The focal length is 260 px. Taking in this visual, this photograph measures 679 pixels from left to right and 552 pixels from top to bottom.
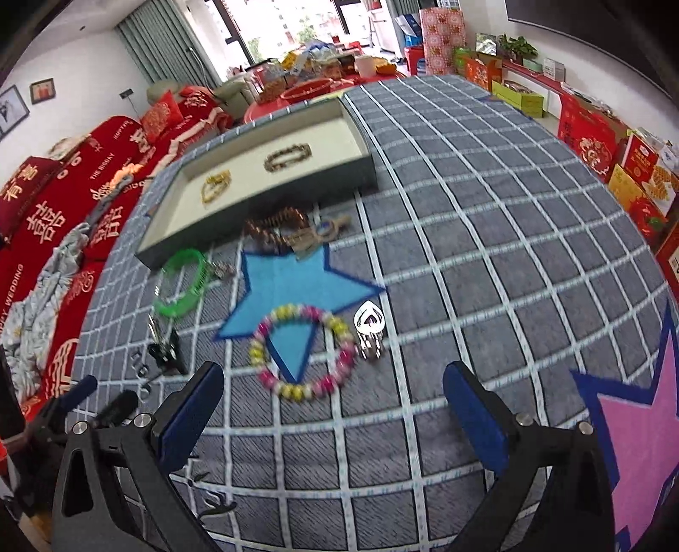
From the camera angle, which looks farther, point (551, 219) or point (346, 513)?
point (551, 219)

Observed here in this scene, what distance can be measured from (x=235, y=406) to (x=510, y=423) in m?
0.160

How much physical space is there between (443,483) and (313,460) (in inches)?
2.90

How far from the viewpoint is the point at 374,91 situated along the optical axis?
0.375m

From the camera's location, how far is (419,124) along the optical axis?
0.271 meters

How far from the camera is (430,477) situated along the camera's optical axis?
0.338 ft

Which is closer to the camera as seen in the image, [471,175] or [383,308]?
[383,308]

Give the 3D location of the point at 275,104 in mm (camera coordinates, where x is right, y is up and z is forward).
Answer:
(-242, 785, 885)

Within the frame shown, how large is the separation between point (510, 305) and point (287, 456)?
0.544ft

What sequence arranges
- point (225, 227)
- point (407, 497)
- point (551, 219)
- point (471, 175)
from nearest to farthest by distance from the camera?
1. point (407, 497)
2. point (551, 219)
3. point (471, 175)
4. point (225, 227)

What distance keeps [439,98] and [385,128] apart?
0.144m

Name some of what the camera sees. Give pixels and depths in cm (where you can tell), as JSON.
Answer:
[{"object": "gold bracelet", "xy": [217, 187]}, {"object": "pink-and-yellow bead bracelet", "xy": [304, 352]}, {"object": "silver hair clip", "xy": [369, 325], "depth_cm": 15.7}, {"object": "green bangle", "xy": [183, 280]}, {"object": "brown braided bracelet", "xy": [289, 157]}, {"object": "brown bead bracelet", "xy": [276, 222]}]

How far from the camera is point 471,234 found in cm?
17.1

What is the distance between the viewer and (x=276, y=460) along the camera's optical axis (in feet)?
0.428

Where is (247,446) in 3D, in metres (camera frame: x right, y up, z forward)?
(-0.055, -0.100, 0.140)

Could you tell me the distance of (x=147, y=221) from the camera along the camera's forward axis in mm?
372

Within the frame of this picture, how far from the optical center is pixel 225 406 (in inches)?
6.25

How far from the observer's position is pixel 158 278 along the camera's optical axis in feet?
0.855
